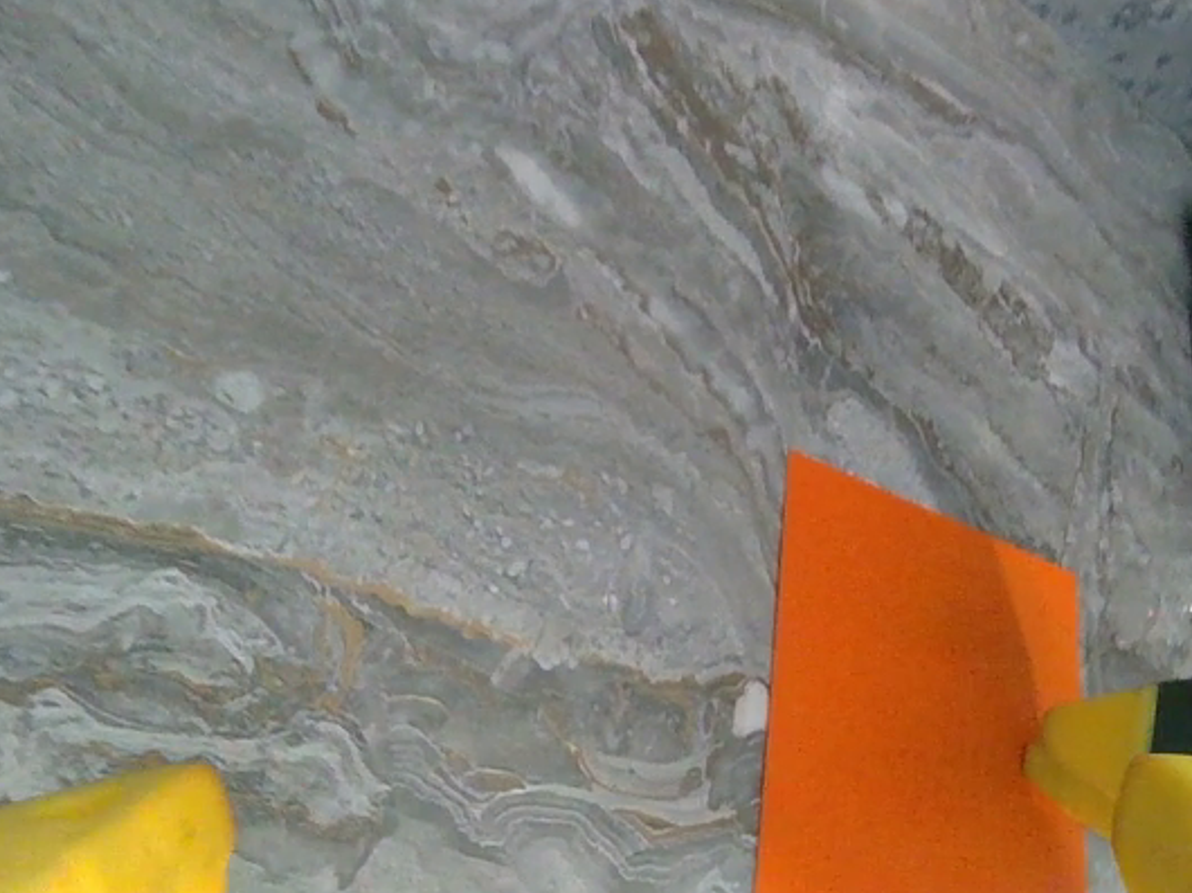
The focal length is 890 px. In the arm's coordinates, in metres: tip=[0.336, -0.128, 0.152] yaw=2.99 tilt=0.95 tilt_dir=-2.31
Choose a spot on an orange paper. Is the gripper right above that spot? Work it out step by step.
Orange paper: at (920, 880)
Where the gripper would land: (291, 776)
Offset right in the picture ≈ 0.224 m
Offset up in the picture ≈ -0.041 m
Picture right, in the arm's axes = (cos(yaw), sin(yaw)) = (cos(2.99), sin(2.99)) = (-0.989, 0.151)
Picture up, in the arm's axes = (-sin(yaw), cos(yaw)) = (-0.151, -0.989)
Move = offset right * picture right + offset up * picture up = 0.224 * (-0.989, 0.151) + (-0.041) * (-0.151, -0.989) = (-0.215, 0.074) m
New position = tip + move = (0.336, -0.128) + (-0.215, 0.074) = (0.121, -0.054) m
Length of the move = sqrt((-0.215)^2 + 0.074^2) = 0.227 m
Lined up (within 0.02 m)? 0.227 >= 0.02, so no
